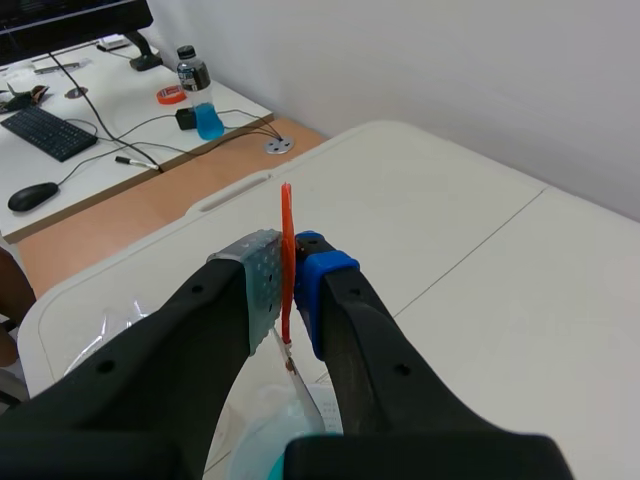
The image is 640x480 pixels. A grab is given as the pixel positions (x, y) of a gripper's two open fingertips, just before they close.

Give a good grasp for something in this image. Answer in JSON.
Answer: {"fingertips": [[279, 408], [322, 380]]}

